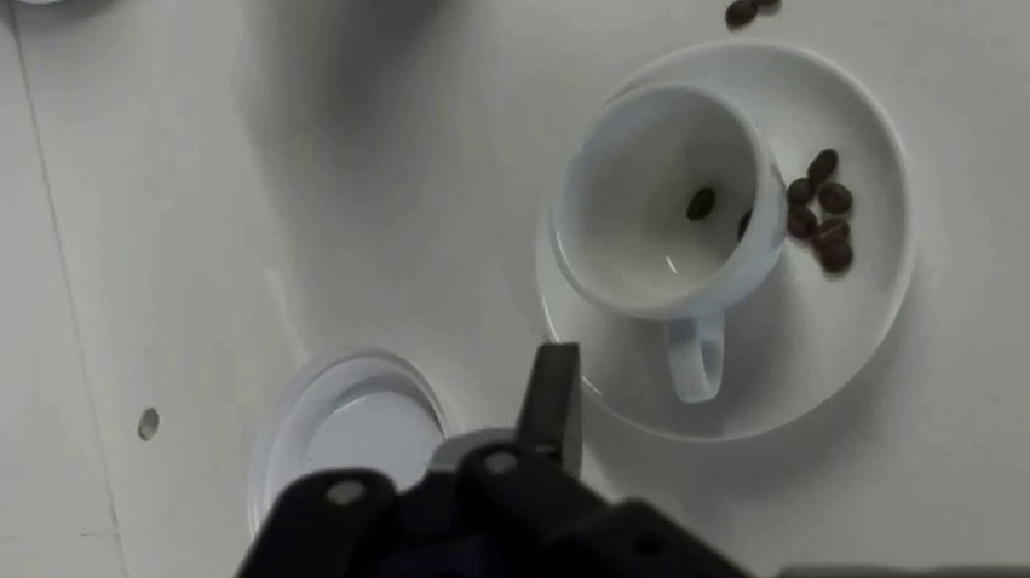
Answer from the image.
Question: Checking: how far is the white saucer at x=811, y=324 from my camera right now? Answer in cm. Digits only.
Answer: 25.3

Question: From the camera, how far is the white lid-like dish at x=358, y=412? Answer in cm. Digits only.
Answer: 33.2

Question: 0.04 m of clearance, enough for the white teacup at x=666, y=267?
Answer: no

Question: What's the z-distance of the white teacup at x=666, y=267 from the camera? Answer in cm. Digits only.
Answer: 27.6

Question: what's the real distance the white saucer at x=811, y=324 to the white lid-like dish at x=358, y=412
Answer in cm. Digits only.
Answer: 17.8

